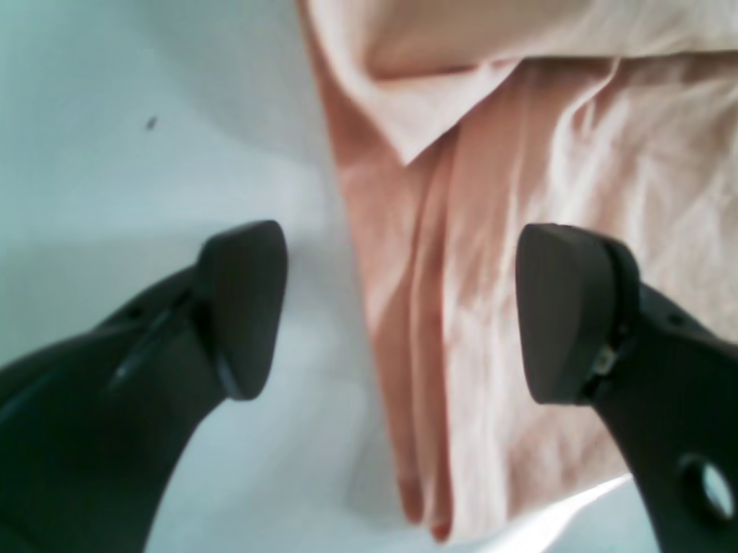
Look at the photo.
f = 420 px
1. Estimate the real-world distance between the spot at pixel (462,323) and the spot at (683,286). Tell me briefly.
They're about 8.1 cm apart.
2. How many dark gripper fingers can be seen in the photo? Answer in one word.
Two
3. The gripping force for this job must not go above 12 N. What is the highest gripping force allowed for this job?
12 N
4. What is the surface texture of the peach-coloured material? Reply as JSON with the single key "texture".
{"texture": "wrinkled"}
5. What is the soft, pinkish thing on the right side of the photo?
A piece of fabric
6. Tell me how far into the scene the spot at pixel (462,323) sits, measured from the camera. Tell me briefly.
Approximately 11.4 cm.
